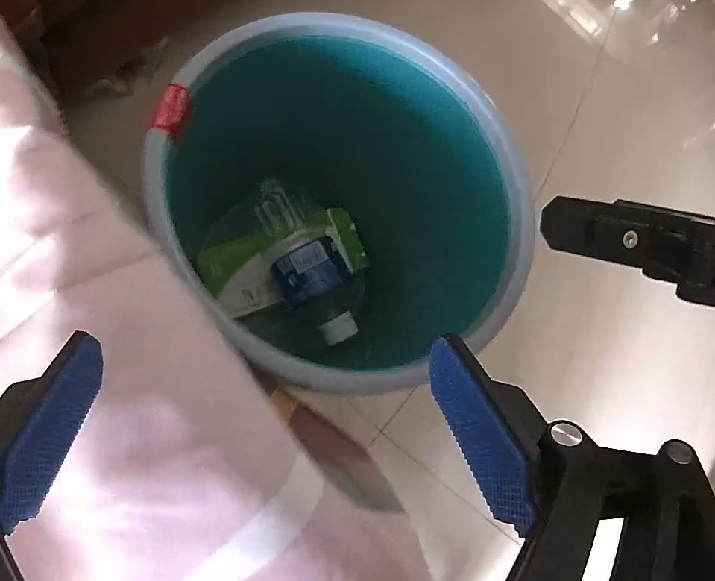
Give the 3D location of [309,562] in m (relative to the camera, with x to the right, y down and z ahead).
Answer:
(-0.011, 0.095, 0.139)

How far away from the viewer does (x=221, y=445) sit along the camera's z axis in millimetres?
139

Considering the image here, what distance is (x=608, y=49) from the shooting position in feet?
3.764

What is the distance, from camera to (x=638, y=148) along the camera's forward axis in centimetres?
106.2

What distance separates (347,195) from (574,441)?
1.286ft

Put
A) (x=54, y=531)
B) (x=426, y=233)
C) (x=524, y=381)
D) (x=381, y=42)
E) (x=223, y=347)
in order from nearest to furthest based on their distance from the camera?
(x=54, y=531) → (x=223, y=347) → (x=381, y=42) → (x=426, y=233) → (x=524, y=381)

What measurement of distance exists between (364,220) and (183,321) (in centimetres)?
33.2

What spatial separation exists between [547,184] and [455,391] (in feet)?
2.968

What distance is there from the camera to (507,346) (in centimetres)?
76.1

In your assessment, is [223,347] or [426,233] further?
[426,233]

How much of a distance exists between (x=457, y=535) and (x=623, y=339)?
0.521 m

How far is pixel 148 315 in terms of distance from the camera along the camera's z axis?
143 millimetres

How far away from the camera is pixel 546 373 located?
2.557 ft

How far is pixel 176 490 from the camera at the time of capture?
0.419 feet

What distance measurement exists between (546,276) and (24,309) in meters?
0.842

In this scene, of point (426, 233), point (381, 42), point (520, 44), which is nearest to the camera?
point (381, 42)

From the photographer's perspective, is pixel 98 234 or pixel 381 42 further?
pixel 381 42

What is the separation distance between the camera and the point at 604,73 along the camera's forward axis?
43.14 inches

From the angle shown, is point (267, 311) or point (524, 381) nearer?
point (267, 311)

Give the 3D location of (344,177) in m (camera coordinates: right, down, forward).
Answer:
(-0.011, -0.106, 0.422)

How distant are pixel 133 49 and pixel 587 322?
0.920m

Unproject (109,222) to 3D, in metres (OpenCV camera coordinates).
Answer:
(-0.089, -0.023, 0.147)

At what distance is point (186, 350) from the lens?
0.485 ft
